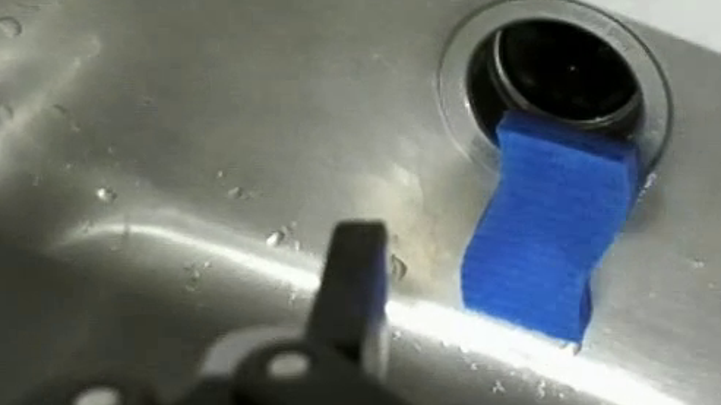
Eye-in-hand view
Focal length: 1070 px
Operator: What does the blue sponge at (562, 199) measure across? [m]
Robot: 0.065
